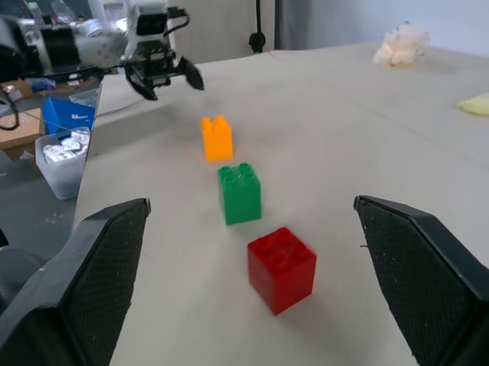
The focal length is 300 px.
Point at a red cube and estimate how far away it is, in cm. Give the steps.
Position in the image: (280, 261)
Edge pixels: (263, 237), (301, 299)
Size in the image = √((301 − 263)² + (299 − 237)²) = 73 px
Physical size ≈ 4.6 cm
Distance from the camera = focal length × physical size ÷ size in the image = 300 × 4.6 ÷ 73 = 18.9 cm
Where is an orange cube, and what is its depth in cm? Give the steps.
Position in the image: (216, 131)
Edge pixels: (214, 119), (220, 160)
Size in the image = √((220 − 214)² + (160 − 119)²) = 41 px
Physical size ≈ 4.7 cm
Distance from the camera = focal length × physical size ÷ size in the image = 300 × 4.7 ÷ 41 = 34.4 cm
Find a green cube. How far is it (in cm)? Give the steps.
Position in the image: (240, 190)
Edge pixels: (235, 166), (245, 221)
Size in the image = √((245 − 235)² + (221 − 166)²) = 56 px
Physical size ≈ 4.7 cm
Distance from the camera = focal length × physical size ÷ size in the image = 300 × 4.7 ÷ 56 = 25.2 cm
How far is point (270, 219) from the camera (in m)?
0.26
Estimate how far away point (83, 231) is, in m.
0.07
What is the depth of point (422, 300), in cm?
6.8
